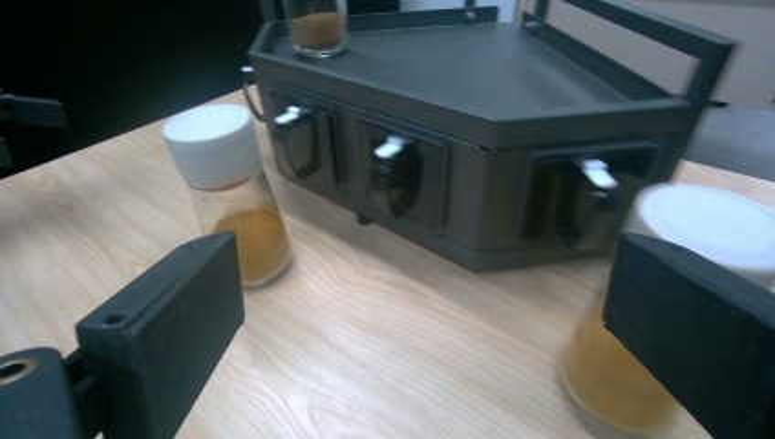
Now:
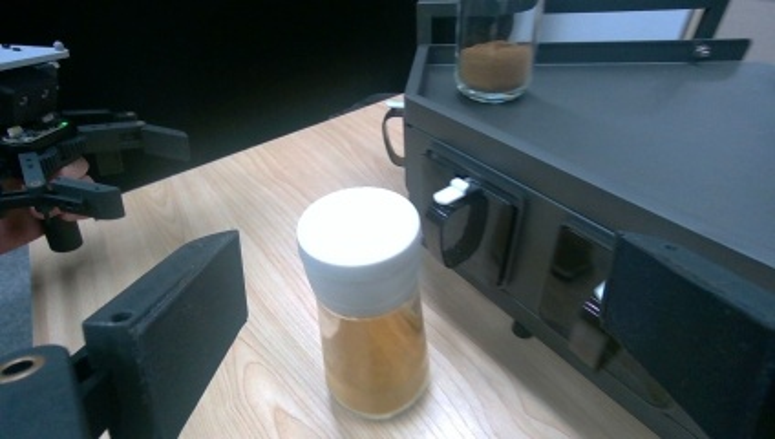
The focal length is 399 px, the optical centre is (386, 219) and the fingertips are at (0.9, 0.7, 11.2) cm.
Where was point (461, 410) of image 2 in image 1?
[318, 272]
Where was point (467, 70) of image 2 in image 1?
[298, 33]
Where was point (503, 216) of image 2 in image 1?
[327, 129]
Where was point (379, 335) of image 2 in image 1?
[247, 223]
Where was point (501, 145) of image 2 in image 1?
[318, 75]
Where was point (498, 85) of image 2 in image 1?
[321, 42]
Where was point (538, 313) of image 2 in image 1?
[365, 198]
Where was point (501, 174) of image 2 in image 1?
[320, 97]
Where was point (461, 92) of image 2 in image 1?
[299, 53]
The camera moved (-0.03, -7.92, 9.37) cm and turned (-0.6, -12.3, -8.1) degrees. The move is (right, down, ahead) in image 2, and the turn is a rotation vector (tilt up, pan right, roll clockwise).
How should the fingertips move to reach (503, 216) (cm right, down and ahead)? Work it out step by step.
Match in image 1: (327, 129)
Lens distortion: small
With the camera's turn undone = (327, 129) rotated by (0.6, 12.3, 8.1) degrees = (426, 124)
Disparity in y = 124 - 216 = -92 px
Pixels from centre = 124 - 219 = -95 px
Depth = (focal length × move down - pixels from centre × move ahead) / disparity = (399 × (-7.92) - (-95) × 9.37) / (-92) = (-3160.08 - (-890.15)) / (-92) = -2269.93 / (-92) = 24.7 cm
Right of the camera = (x - centre x) × depth / focal length = (503 - 386) × 24.7 / 399 = 7.2 cm
Down from the camera = (y - centre y) × depth / focal length = (216 - 219) × 24.7 / 399 = -0.2 cm
Offset = (right, down, depth) - fingertips = (7.2, -0.2, 24.7) - (0.9, 0.7, 11.2) = (6.3, -0.9, 13.5) cm
Would closing now pinch that exact spot? no
